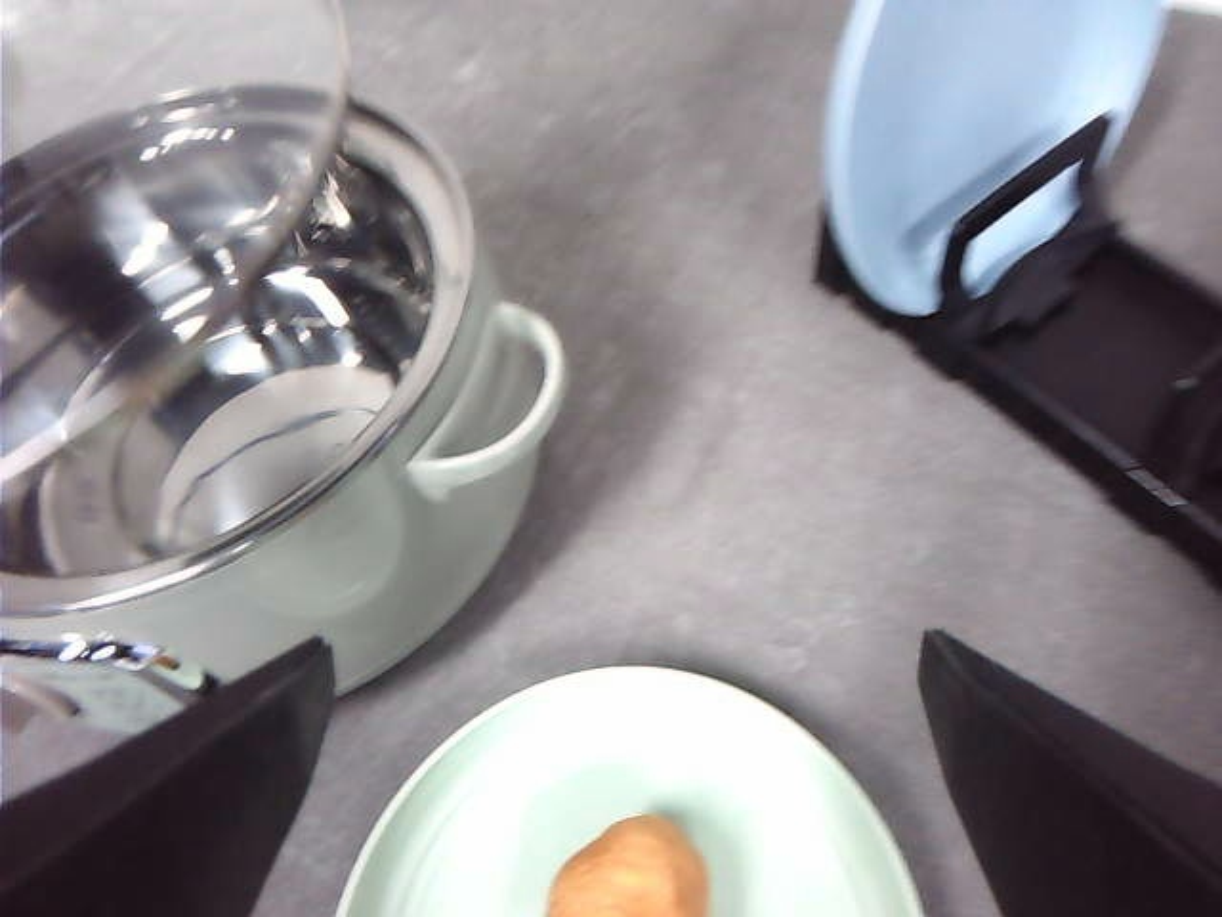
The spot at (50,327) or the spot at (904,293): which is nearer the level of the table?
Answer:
spot at (904,293)
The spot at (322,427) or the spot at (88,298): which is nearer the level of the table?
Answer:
spot at (322,427)
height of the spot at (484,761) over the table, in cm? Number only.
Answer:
1.6
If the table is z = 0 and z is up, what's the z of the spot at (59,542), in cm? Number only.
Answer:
5.0
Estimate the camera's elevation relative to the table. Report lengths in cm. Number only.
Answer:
35.2
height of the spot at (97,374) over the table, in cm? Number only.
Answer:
5.3
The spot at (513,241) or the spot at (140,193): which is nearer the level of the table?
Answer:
spot at (513,241)
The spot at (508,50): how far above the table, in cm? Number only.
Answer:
0.0
